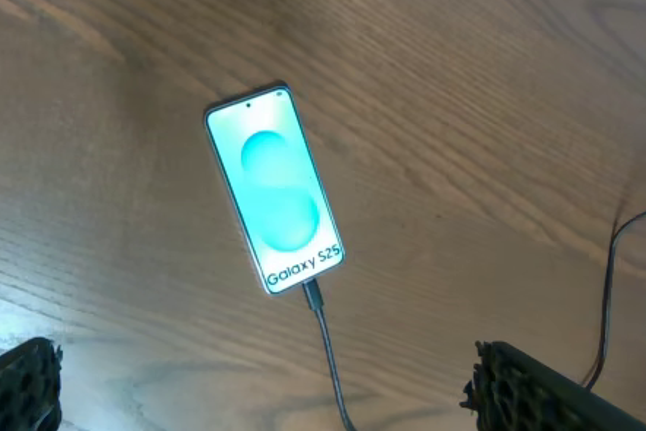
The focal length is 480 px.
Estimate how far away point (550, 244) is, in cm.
47.1
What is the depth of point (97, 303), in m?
0.323
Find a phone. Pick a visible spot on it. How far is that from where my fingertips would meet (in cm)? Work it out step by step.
Where the fingertips would meet: pixel (260, 369), depth ≈ 9.5 cm
Phone: pixel (253, 121), depth ≈ 34.8 cm
Ahead = object depth - fingertip depth = 34.8 - 9.5 = 25.3 cm
Right of the fingertips ≈ -0.8 cm
Down from the fingertips ≈ -9.2 cm
Total distance = √(ahead² + right² + down²) = √(25.3² + (-0.8)² + (-9.2)²) = 26.9 cm
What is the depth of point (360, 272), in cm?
39.4
